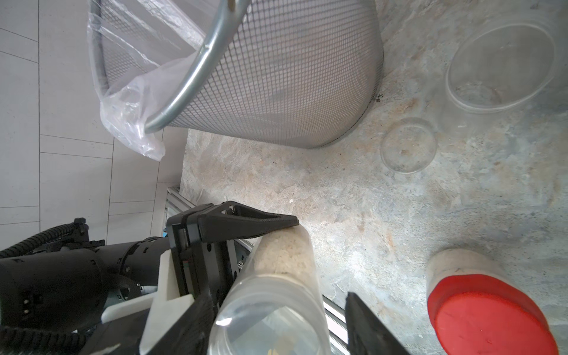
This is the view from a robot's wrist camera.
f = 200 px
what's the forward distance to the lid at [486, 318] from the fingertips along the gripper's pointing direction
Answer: Around 3.3 cm to go.
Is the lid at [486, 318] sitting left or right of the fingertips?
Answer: I'm going with right.
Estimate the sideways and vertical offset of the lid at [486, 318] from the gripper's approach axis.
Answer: Move the gripper 16.0 cm to the right and 6.2 cm down.
